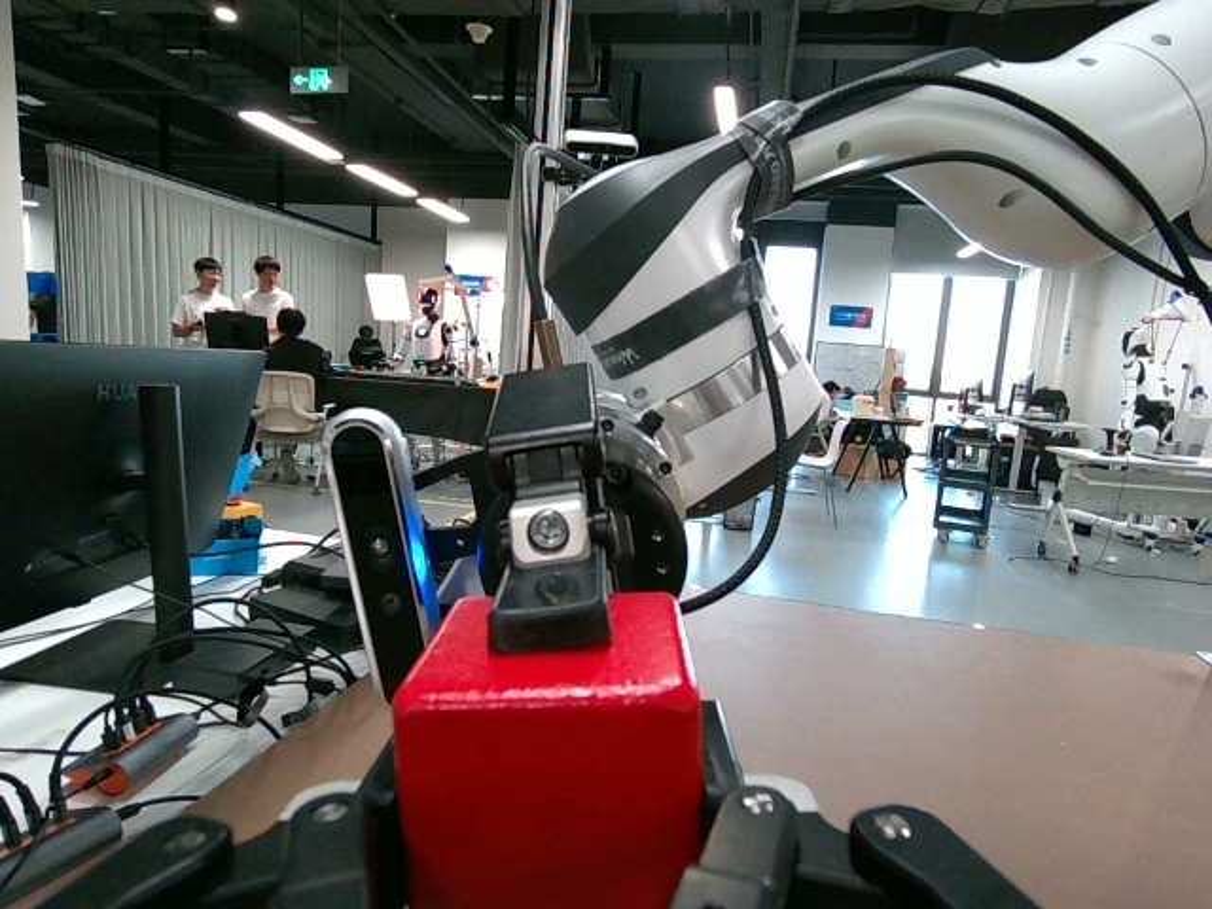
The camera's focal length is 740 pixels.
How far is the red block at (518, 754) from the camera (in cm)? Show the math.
Physical span: about 4.7 cm
Endpoints: (397, 759), (700, 748)
Span in the image = sqrt((700 - 397)^2 + (759 - 748)^2) = 303 px
Depth = focal length * physical span / span in the image = 740 * 4.7 / 303 = 11.5 cm
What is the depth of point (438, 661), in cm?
12.5
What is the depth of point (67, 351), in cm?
76.5
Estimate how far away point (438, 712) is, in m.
0.111
